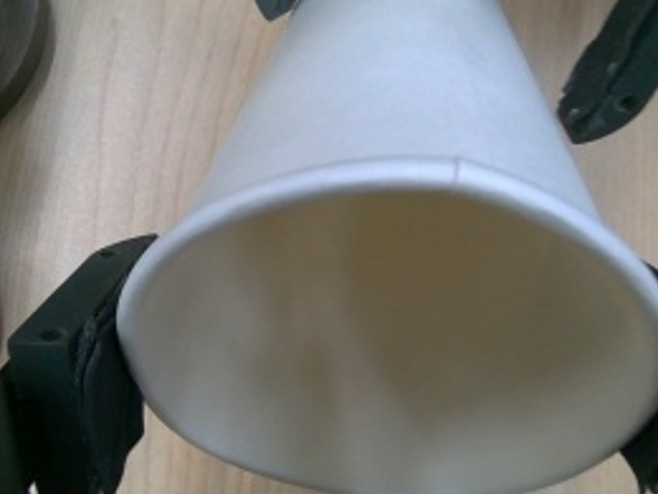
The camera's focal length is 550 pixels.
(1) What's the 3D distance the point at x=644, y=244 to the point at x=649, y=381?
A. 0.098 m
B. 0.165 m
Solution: B
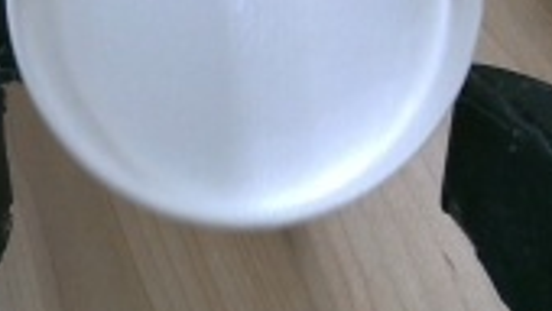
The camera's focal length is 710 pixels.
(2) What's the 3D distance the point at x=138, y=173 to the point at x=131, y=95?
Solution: 0.009 m
